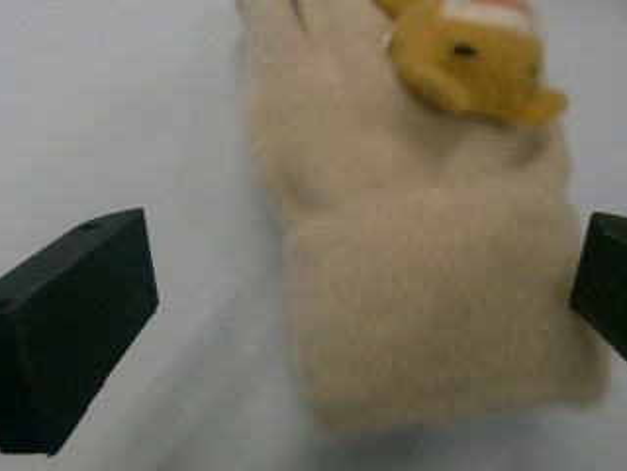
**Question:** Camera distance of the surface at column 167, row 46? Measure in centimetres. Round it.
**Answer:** About 17cm

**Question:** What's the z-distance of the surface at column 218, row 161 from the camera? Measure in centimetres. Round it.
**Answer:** About 16cm

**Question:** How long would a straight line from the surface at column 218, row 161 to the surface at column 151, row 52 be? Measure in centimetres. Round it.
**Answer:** About 6cm

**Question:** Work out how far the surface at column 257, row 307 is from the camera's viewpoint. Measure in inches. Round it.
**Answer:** About 5in

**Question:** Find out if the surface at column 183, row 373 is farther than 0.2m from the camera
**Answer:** No

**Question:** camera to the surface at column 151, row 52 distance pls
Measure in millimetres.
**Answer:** About 172mm

